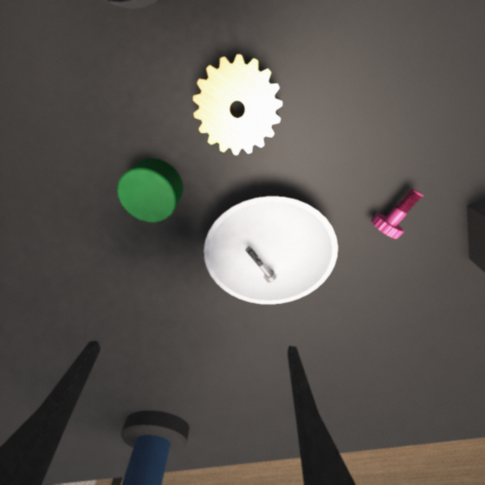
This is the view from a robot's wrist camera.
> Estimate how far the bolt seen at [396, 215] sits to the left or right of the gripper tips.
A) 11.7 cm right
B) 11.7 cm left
A) 11.7 cm right
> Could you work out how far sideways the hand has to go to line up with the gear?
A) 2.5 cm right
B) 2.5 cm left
A) 2.5 cm right
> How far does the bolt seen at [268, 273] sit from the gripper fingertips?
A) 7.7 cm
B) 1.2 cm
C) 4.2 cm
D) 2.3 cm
A) 7.7 cm
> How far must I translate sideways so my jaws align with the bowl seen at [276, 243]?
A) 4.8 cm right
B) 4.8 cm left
A) 4.8 cm right
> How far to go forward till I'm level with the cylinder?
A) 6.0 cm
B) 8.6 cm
A) 6.0 cm
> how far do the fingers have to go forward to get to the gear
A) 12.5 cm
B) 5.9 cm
B) 5.9 cm
